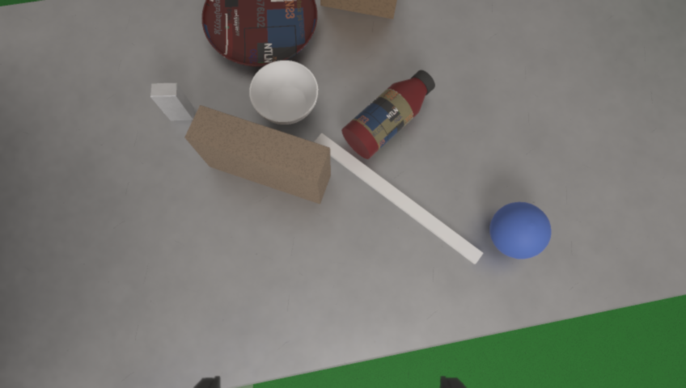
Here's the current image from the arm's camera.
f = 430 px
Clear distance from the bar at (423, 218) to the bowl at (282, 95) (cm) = 2.8
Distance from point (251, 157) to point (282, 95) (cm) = 15.0
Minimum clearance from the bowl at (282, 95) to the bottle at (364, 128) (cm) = 4.4
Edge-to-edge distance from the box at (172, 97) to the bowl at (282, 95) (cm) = 7.8
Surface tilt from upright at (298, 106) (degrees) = 90
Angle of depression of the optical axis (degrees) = 75
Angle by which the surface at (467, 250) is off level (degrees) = 1
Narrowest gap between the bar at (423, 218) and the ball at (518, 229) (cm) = 1.7
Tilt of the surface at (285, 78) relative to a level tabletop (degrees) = 58
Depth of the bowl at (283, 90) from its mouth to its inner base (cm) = 3.4
